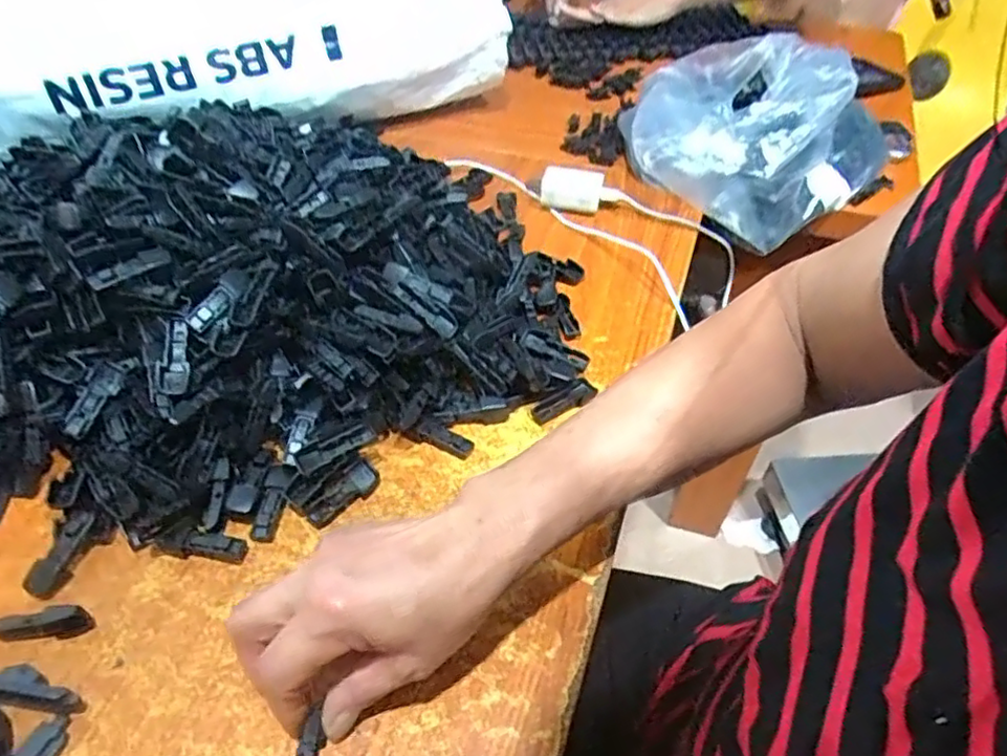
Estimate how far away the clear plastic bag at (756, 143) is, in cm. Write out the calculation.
Endpoints: (644, 182), (847, 52)
True size ≈ 22.7 cm
Size in pixels = sqrt((847 - 644)^2 + (182 - 52)^2) = 241 px
Focal length ≈ 680 px
Depth = focal length * true size / size in pixels = 680 * 22.7 / 241 = 64.0 cm
